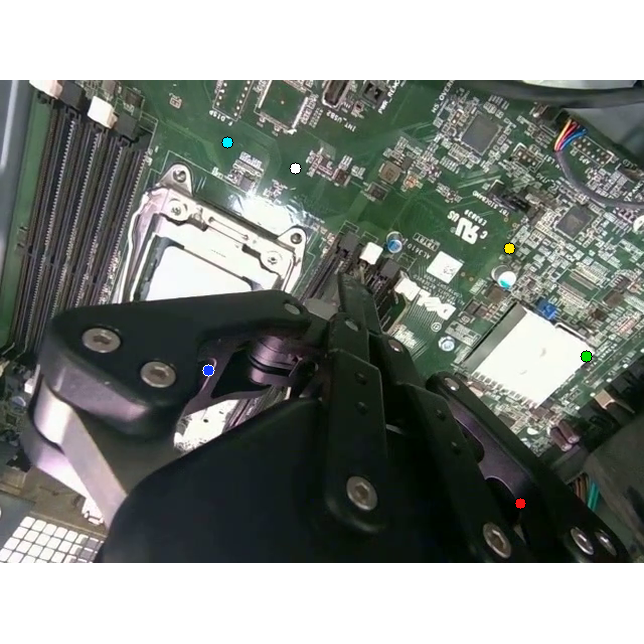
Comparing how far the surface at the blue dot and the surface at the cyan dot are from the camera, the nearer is the surface at the blue dot.
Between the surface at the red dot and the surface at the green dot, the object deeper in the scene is the surface at the green dot.
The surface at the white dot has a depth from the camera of 6.6 inches.
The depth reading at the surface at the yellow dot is 7.1 inches.
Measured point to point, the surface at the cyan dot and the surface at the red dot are 6.3 inches apart.
